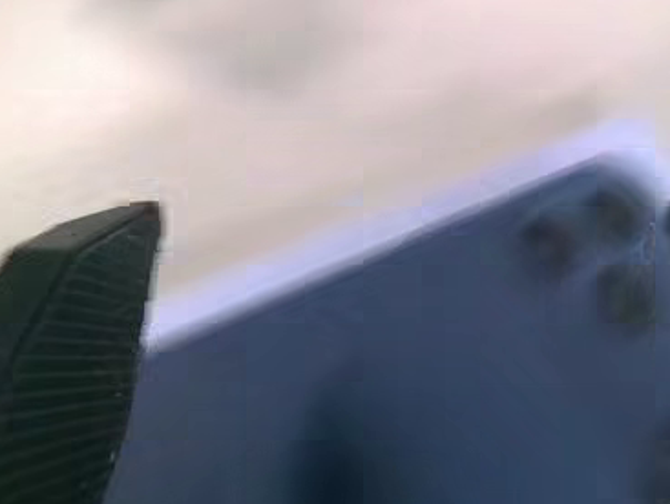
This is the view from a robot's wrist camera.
Distance of the point at (19, 338) from camera < 0.036 m?

Nope.

What's the camera depth reading for the point at (81, 346)? Report lengths in m.

0.077

Looking at this photo, what's the depth of the point at (95, 503)? Report lengths in m.

0.081

The point at (19, 338) is how far from the point at (114, 455)? Report lengths in m.

0.026

What's the range from the camera to the point at (73, 437)? Report lengths in m.

0.075

What's the range from the camera to the point at (112, 395)? Report lengths in m.

0.085

The point at (59, 316) to the point at (112, 395), how far? Report lengths in m.

0.017

Find the real distance, not the image one, between the point at (95, 503) and the point at (73, 437). Report lengths in m.

0.010

